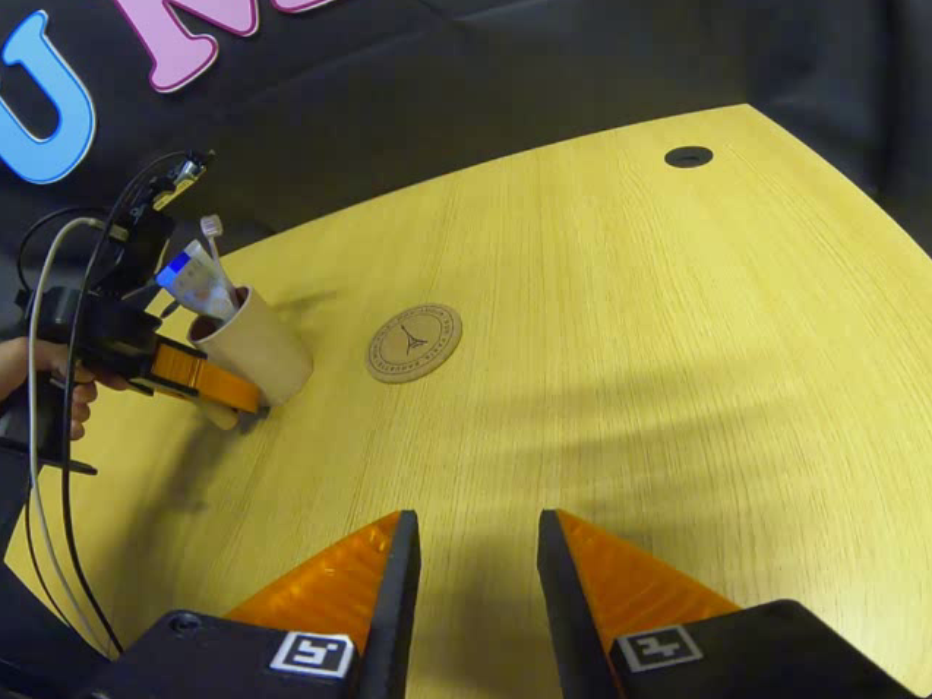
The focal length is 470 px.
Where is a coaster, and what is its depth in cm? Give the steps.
Pixel: (416, 339)
Edge pixels: (367, 366), (460, 320)
Size in pixels = sqrt((460 - 367)**2 + (366 - 320)**2) = 104 px
Real size ~ 9.1 cm
Distance = focal length * real size / size in pixels = 470 * 9.1 / 104 = 41.1 cm
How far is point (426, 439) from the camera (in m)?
0.306
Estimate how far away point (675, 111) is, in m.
0.526
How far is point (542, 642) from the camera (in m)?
0.169
